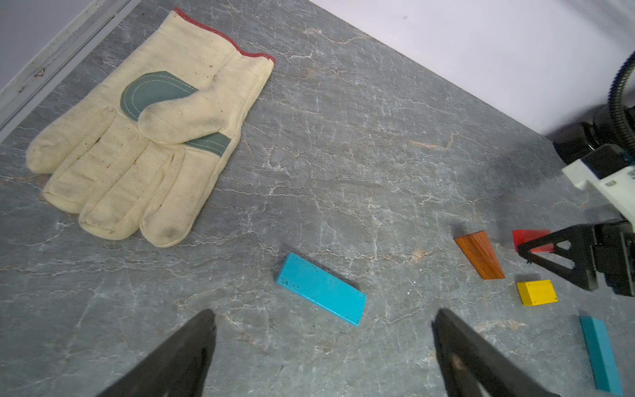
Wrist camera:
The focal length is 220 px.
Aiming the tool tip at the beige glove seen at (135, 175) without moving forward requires 6 inches to the left and 1 inch up.
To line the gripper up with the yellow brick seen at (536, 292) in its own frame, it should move 12 inches to the right and 7 inches down.
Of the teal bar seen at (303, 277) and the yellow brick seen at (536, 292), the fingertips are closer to the teal bar.
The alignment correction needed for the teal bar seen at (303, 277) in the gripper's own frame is 1 inch to the left and 3 inches down.
